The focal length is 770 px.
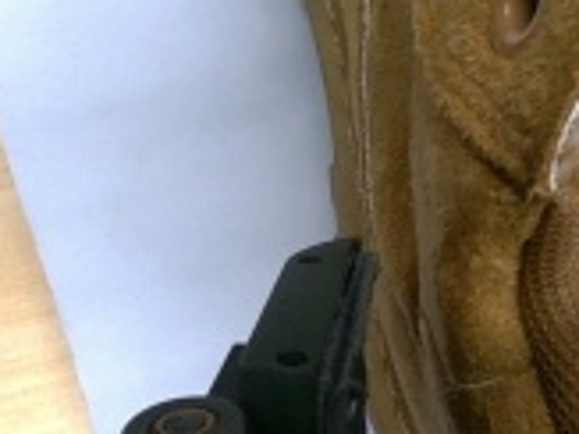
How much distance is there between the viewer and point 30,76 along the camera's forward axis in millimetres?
214

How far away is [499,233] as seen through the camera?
71 millimetres

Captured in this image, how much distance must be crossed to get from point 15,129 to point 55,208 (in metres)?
0.022

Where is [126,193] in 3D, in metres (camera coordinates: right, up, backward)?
(-0.042, 0.006, -0.216)

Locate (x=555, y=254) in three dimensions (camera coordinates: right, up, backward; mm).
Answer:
(24, -3, -66)

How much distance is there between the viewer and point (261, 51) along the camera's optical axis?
214 millimetres

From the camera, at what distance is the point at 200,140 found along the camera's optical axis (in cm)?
21.6

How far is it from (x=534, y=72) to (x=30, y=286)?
186mm

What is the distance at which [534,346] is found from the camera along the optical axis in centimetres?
6.7

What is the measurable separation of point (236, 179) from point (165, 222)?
0.073 feet

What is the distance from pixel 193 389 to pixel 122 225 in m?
0.049

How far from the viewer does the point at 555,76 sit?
6.9 cm

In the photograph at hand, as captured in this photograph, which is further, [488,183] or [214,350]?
[214,350]

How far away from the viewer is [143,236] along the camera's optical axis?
0.714 feet

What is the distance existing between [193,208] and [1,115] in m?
0.053

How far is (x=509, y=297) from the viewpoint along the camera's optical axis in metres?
0.068

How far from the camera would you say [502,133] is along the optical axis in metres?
0.073

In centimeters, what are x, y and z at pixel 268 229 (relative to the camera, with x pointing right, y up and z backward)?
(-0.5, -0.4, -21.7)

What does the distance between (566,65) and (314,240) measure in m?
0.152

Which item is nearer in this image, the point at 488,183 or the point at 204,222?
the point at 488,183
